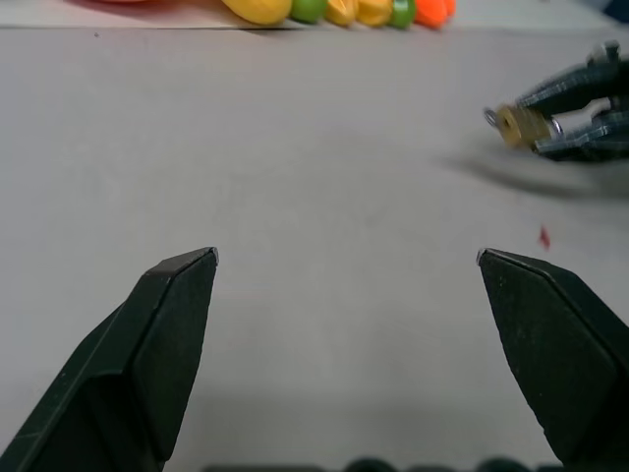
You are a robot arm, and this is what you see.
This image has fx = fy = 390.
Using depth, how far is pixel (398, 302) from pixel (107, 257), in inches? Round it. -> 4 in
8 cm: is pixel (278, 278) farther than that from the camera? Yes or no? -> Yes
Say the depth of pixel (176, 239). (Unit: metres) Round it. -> 0.14 m
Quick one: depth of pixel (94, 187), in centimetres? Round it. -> 14 cm
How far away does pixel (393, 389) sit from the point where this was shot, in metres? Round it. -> 0.12 m
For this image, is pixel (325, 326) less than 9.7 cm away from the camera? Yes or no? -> No
